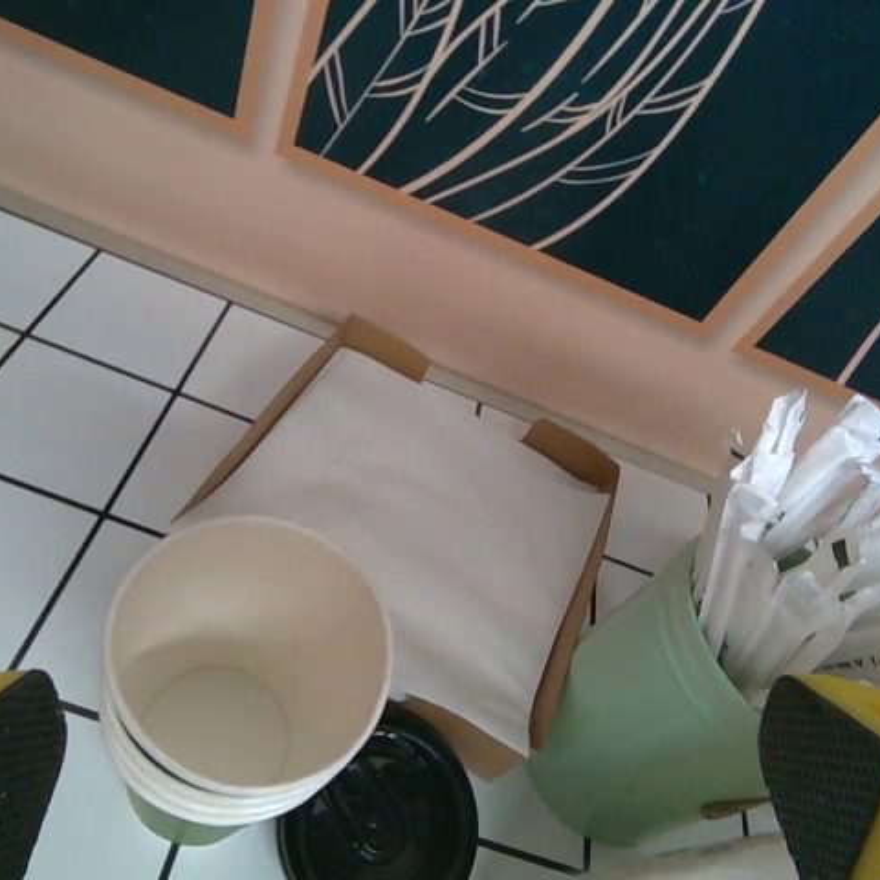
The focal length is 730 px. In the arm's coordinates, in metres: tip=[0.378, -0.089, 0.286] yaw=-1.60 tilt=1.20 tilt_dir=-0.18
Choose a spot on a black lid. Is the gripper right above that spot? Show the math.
Black lid: pixel (395, 816)
Spot straight below the gripper: below the picture
Error right in the picture ≈ 0.090 m
Error up in the picture ≈ 0.053 m
Picture right, in the arm's axes = (cos(yaw), sin(yaw)) = (cos(-1.60), sin(-1.60)) = (-0.029, -1.000)
Picture up, in the arm's axes = (-sin(yaw), cos(yaw)) = (1.000, -0.029)
Move = error right * picture right + error up * picture up = 0.090 * (-0.029, -1.000) + 0.053 * (1.000, -0.029) = (0.050, -0.092) m
Goal = tip + move = (0.378, -0.089) + (0.050, -0.092) = (0.428, -0.181) m
Length of the move = sqrt(0.050^2 + (-0.092)^2) = 0.105 m
Lined up (within 0.02 m)? 0.105 >= 0.02, so no
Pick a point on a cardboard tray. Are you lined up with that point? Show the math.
Cardboard tray: pixel (488, 759)
Spot straight below the gripper: below the picture
Error right in the picture ≈ 0.132 m
Error up in the picture ≈ 0.079 m
Picture right, in the arm's axes = (cos(yaw), sin(yaw)) = (cos(-1.60), sin(-1.60)) = (-0.029, -1.000)
Picture up, in the arm's axes = (-sin(yaw), cos(yaw)) = (1.000, -0.029)
Move = error right * picture right + error up * picture up = 0.132 * (-0.029, -1.000) + 0.079 * (1.000, -0.029) = (0.075, -0.134) m
Goal = tip + move = (0.378, -0.089) + (0.075, -0.134) = (0.453, -0.223) m
Length of the move = sqrt(0.075^2 + (-0.134)^2) = 0.154 m
Lined up (within 0.02 m)? 0.154 >= 0.02, so no
